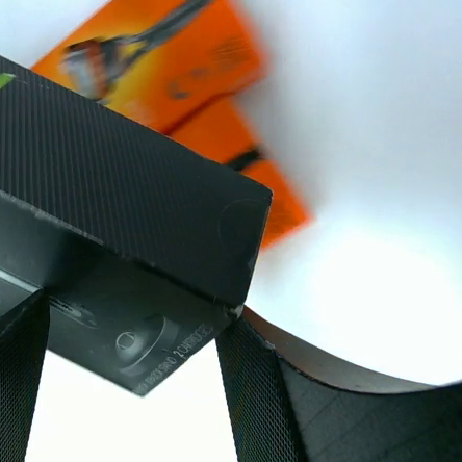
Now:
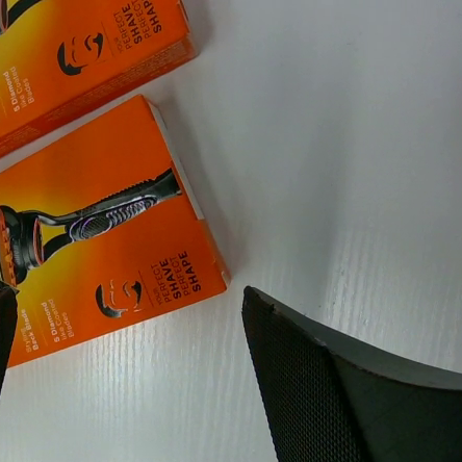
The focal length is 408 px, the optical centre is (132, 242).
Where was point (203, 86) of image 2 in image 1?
[276, 93]
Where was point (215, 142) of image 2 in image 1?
[290, 132]
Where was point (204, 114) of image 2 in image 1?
[279, 113]
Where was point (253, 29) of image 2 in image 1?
[310, 48]
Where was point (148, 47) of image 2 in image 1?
[237, 72]
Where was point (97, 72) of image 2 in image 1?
[200, 94]
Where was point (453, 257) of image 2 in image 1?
out of view
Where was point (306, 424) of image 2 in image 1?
on the gripper
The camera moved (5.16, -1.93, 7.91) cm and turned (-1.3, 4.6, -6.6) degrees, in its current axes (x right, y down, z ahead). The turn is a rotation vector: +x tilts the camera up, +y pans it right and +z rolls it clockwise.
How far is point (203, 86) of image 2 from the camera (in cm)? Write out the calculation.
Same point in image 1: (276, 93)
Lens distortion: small
Without the rotation = (276, 93) rotated by (1.3, -4.6, 6.6) degrees = (257, 102)
Parallax in x = 257 - 203 = 54 px
Pixels from centre = 257 - 132 = 125 px
Depth = (focal length * move right - pixels from centre * move ahead) / parallax = (408 * 5.16 - 125 * 7.91) / 54 = (2105.28 - 988.75) / 54 = 1116.53 / 54 = 20.7 cm
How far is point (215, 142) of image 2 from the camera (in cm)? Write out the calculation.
Same point in image 1: (290, 132)
Lens distortion: small
Without the rotation = (290, 132) rotated by (1.3, -4.6, 6.6) degrees = (266, 142)
Parallax in x = 266 - 215 = 51 px
Pixels from centre = 266 - 132 = 134 px
Depth = (focal length * move right - pixels from centre * move ahead) / parallax = (408 * 5.16 - 134 * 7.91) / 51 = (2105.28 - 1059.94) / 51 = 1045.34 / 51 = 20.5 cm
